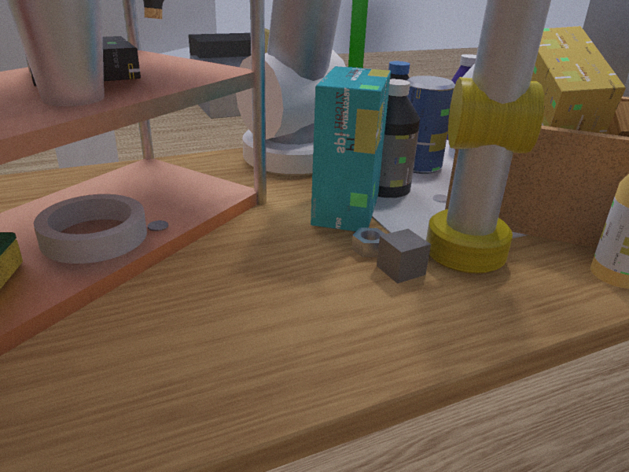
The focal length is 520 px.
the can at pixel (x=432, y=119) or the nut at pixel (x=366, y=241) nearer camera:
the nut
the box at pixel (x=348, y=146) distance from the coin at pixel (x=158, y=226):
0.212m
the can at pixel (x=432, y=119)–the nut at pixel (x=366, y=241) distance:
0.251m
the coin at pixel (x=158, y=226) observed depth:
0.536m
